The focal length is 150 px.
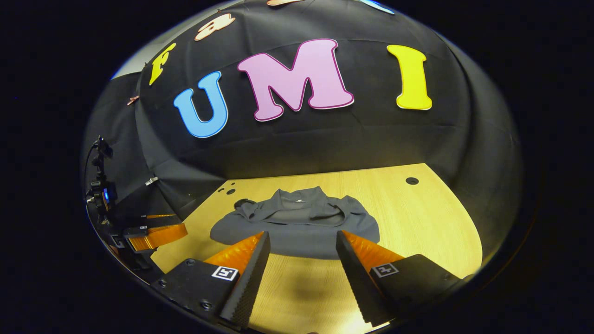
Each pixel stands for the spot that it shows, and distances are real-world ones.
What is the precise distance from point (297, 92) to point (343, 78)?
0.158m

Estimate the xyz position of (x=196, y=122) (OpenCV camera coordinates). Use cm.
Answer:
(-46.4, -25.2, 53.4)

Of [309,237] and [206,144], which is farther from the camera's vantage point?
[206,144]

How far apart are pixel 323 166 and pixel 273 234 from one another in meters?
0.383

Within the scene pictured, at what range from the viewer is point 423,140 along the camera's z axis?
0.431m

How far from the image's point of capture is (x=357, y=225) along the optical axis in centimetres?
34.1

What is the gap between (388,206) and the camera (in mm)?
373

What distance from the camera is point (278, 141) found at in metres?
0.579

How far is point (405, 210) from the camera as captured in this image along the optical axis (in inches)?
12.97

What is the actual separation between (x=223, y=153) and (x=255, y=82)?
1.358 ft

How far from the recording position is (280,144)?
58.7 cm

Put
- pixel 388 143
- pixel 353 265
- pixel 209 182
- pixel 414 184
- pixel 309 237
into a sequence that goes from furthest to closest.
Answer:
pixel 209 182
pixel 388 143
pixel 414 184
pixel 309 237
pixel 353 265

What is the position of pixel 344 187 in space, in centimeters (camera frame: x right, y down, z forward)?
(17.5, 6.8, 53.6)

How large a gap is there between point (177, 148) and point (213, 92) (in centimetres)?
49.8

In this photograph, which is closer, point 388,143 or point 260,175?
point 388,143

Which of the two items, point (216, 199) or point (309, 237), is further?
point (216, 199)

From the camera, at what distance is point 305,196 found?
53.4cm

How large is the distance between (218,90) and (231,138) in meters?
0.254

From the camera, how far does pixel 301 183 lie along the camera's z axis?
0.635 metres

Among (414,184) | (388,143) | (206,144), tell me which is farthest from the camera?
(206,144)

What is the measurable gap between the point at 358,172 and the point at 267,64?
1.924 ft

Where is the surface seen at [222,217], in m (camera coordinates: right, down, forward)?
(-0.316, 0.221, 0.537)

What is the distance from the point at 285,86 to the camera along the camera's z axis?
1.368 ft
